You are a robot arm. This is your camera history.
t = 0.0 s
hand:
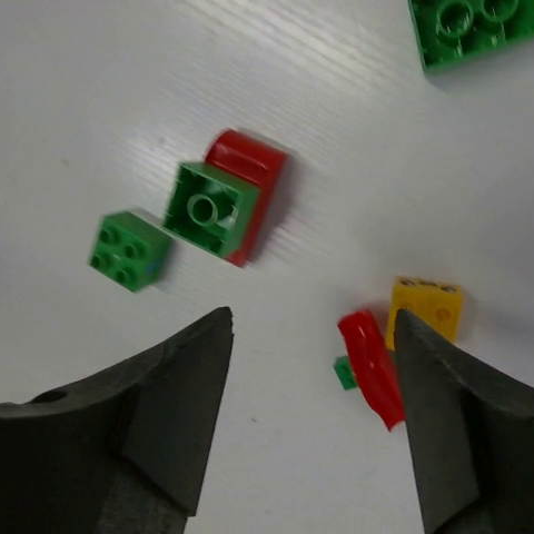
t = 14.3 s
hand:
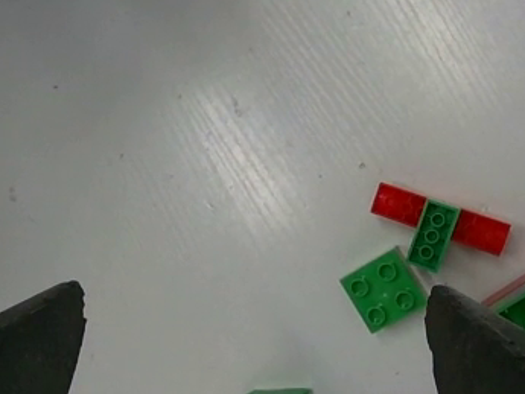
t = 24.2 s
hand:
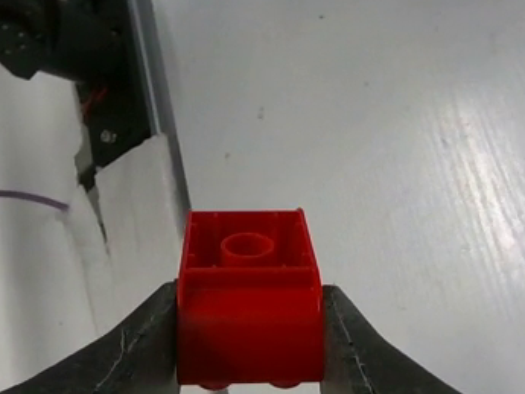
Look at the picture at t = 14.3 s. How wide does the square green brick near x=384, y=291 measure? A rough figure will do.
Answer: around 3cm
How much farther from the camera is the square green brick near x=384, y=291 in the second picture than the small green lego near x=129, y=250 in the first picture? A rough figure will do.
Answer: 6cm
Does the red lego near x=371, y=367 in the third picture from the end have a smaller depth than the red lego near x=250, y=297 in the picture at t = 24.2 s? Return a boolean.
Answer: false
